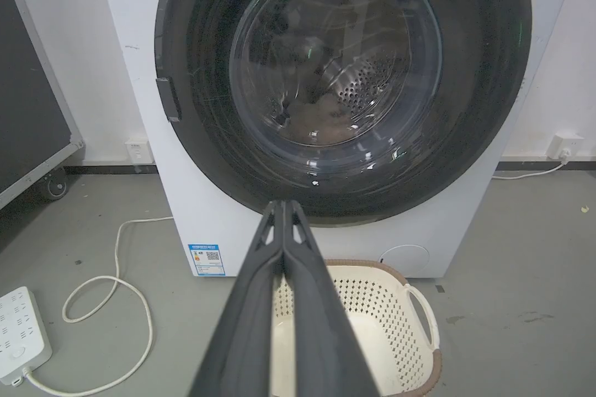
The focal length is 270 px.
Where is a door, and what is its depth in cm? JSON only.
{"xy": [201, 144], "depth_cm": 43.4}
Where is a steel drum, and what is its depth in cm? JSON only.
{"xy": [361, 89], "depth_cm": 44.2}
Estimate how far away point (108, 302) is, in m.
0.658
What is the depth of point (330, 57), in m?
0.417
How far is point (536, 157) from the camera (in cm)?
106.0
